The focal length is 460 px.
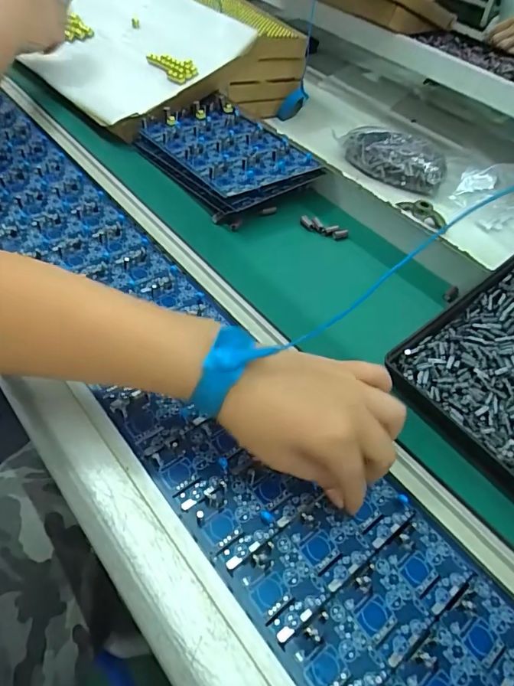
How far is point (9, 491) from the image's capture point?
443 mm

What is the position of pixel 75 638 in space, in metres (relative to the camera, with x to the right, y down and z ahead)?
(-0.163, 0.265, 0.416)

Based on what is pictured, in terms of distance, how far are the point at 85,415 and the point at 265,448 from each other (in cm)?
14.2

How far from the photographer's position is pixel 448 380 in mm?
373

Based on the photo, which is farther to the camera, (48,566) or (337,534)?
(48,566)

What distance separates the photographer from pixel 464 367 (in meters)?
0.377

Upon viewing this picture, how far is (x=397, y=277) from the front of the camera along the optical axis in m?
0.485

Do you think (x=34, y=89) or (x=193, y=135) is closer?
(x=193, y=135)

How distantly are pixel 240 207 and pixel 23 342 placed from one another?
0.940 feet

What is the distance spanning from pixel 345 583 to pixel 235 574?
7.0 cm

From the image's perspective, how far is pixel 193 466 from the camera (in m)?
0.336

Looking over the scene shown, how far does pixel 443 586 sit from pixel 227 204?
1.290 feet

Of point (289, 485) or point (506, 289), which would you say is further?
point (506, 289)

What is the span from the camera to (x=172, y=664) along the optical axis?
24.9 centimetres

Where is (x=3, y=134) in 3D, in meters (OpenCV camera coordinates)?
(-0.322, -0.265, 0.588)

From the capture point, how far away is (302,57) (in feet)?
2.829

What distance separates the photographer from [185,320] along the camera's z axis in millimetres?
300

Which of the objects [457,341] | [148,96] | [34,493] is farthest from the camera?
[148,96]

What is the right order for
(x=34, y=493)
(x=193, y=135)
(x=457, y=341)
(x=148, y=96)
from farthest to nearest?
(x=148, y=96), (x=193, y=135), (x=34, y=493), (x=457, y=341)

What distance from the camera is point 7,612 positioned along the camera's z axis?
0.384 m

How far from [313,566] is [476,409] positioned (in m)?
0.169

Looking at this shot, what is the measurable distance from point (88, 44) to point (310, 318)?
56.8cm

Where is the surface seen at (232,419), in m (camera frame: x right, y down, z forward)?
(-0.015, 0.047, 0.284)
